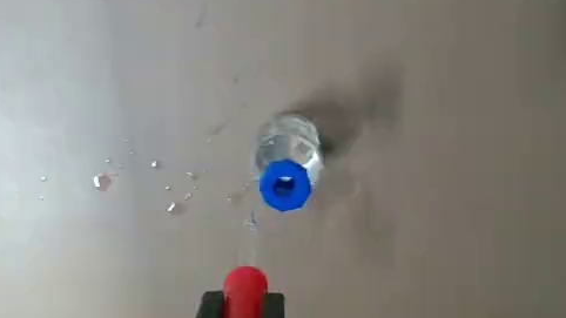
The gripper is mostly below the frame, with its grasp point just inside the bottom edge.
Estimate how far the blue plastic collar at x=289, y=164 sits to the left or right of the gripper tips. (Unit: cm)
2.1 cm right
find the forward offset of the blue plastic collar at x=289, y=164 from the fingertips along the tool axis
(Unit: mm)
158 mm
